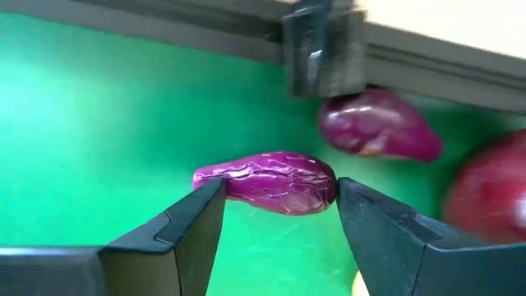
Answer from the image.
planar end effector move to the red fruit seen at (493, 193) - Right: 3 inches, up: 0 inches.
